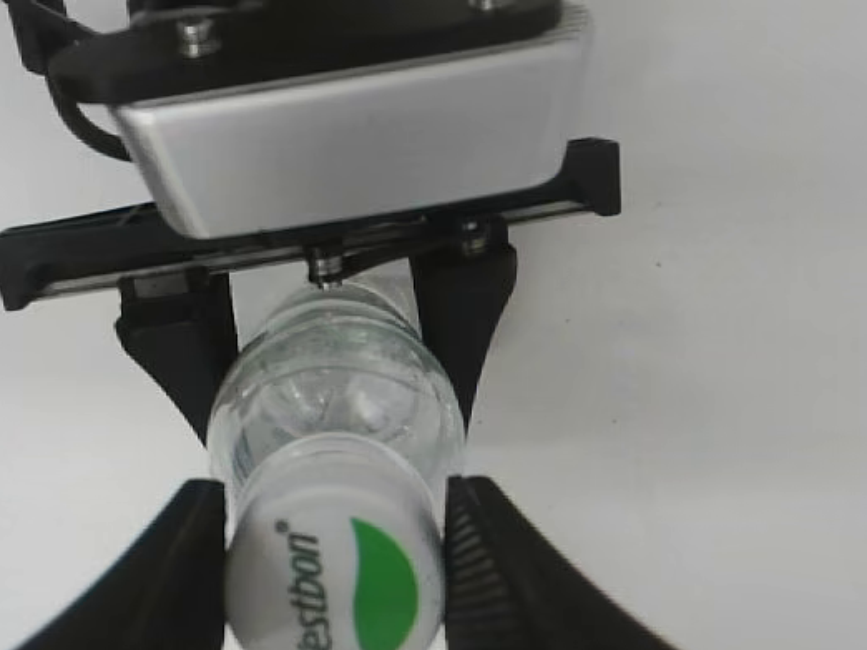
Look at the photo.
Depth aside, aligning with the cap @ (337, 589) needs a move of 0.0 cm left and 0.1 cm down.
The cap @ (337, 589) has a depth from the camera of 11.3 cm.
